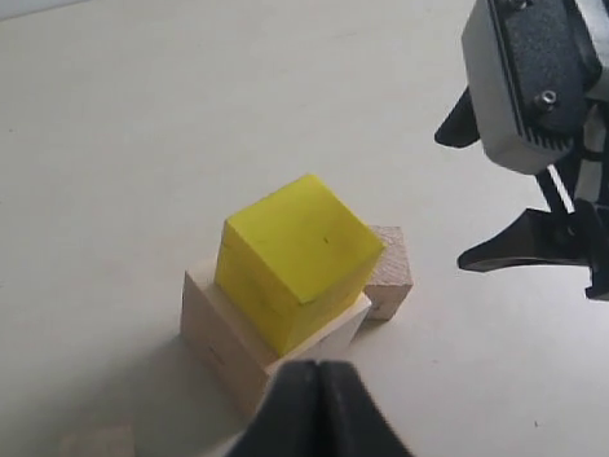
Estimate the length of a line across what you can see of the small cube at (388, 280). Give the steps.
Real size ≈ 6.7 cm
Endpoints: (388, 227), (388, 319)
Size in pixels = 319 - 227 = 92 px
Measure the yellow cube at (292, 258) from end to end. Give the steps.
Real size ≈ 8.1 cm
Endpoints: (237, 306), (349, 210)
Size in pixels = sqrt((349 - 237)^2 + (306 - 210)^2) = 148 px
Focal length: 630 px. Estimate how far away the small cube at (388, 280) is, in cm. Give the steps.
Distance = focal length * real size / size in pixels = 630 * 6.7 / 92 = 45.9 cm
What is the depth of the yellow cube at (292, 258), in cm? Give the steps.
Distance = focal length * real size / size in pixels = 630 * 8.1 / 148 = 34.5 cm
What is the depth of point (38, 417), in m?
0.381
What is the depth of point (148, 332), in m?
0.425
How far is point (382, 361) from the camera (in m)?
0.447
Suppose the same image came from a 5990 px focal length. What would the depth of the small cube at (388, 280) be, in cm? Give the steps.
Distance = focal length * real size / size in pixels = 5990 * 6.7 / 92 = 436.2 cm
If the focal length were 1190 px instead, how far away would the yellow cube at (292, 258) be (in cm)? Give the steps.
Distance = focal length * real size / size in pixels = 1190 * 8.1 / 148 = 65.1 cm
